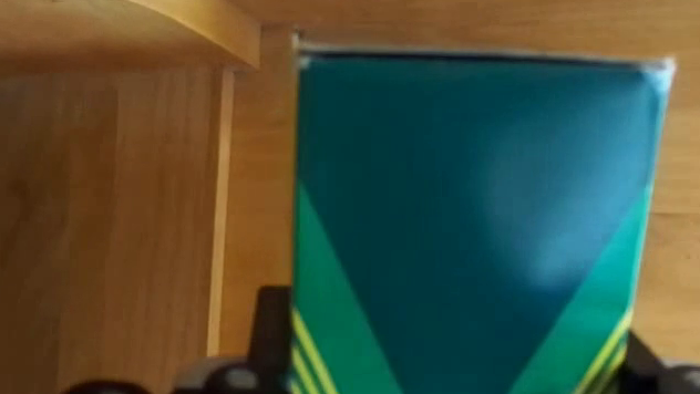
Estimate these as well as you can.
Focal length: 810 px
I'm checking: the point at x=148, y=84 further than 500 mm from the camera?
nope
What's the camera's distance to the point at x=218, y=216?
316 mm
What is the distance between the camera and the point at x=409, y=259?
127 mm
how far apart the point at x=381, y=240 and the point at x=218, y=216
198 mm
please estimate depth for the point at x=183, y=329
312 mm
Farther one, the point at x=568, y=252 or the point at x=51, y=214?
the point at x=51, y=214
